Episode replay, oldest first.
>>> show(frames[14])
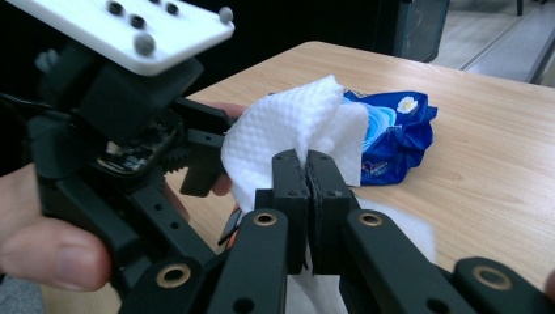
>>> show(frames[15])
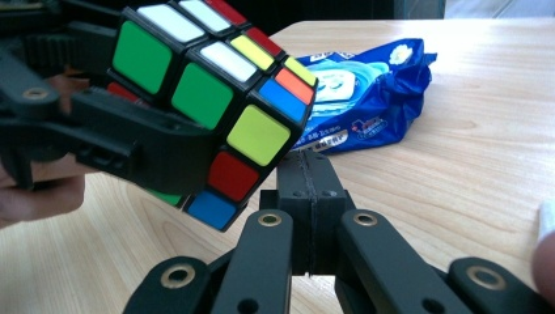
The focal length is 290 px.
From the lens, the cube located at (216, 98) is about 7.1 centimeters away.
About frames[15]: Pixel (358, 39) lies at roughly 44.4 centimeters from the camera.
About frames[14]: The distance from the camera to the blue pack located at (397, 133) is 26.9 centimeters.
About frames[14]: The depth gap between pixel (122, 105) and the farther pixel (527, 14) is 227.2 centimeters.
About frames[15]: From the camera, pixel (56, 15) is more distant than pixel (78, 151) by 3.3 centimeters.
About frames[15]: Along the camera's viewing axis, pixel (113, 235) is 24.5 centimeters out.
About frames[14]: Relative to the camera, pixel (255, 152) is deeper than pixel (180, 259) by 5.7 centimeters.
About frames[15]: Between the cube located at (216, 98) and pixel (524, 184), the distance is 20.9 centimeters.
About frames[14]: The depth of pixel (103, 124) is 9.0 centimeters.
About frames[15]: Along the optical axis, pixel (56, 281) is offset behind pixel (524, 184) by 3.8 centimeters.
